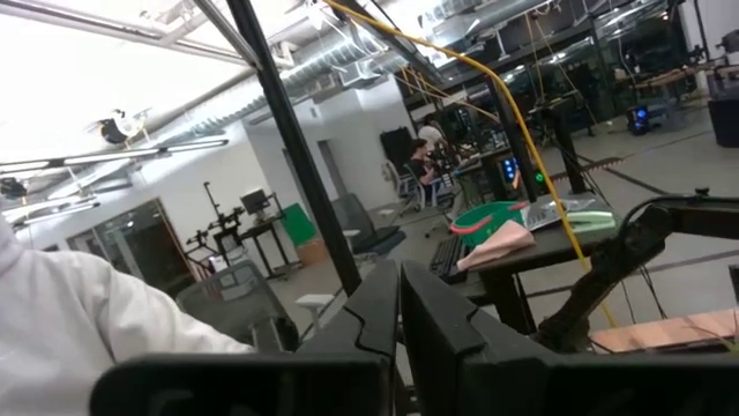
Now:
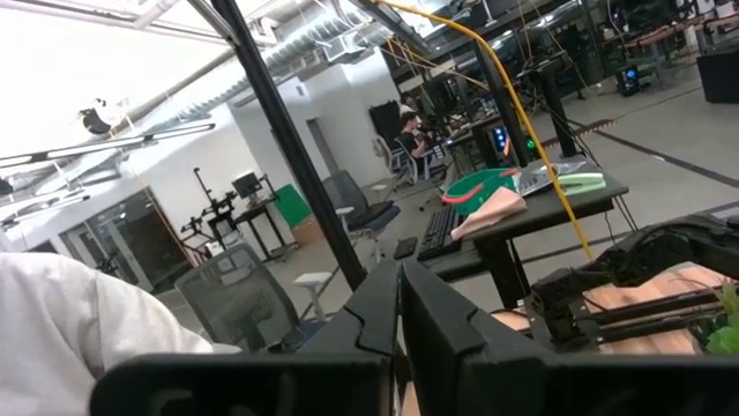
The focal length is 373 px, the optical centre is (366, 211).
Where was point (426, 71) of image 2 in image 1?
[438, 100]
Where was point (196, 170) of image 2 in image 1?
[206, 184]
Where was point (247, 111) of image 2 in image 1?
[261, 129]
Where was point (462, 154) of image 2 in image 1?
[470, 183]
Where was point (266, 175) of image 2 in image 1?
[274, 192]
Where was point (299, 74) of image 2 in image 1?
[314, 96]
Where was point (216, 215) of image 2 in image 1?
[222, 229]
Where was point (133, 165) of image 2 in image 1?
[145, 176]
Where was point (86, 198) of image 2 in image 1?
[96, 205]
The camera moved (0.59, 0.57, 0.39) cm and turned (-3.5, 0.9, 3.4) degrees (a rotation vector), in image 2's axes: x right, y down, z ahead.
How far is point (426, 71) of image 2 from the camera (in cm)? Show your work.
Match in image 1: (438, 100)
Lens distortion: small
With the camera's turn undone = (438, 100) rotated by (3.5, -0.9, -3.4) degrees = (426, 71)
Shift in x = 426 − 426 = 0 px, too small to triangulate
Depth by eye ≈ 517.6 cm
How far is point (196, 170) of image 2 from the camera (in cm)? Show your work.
Match in image 1: (206, 184)
Lens distortion: small
With the camera's turn undone = (206, 184) rotated by (3.5, -0.9, -3.4) degrees = (196, 171)
Shift in y = 171 − 170 = 1 px, too small to triangulate
Depth by eye ≈ 522.5 cm
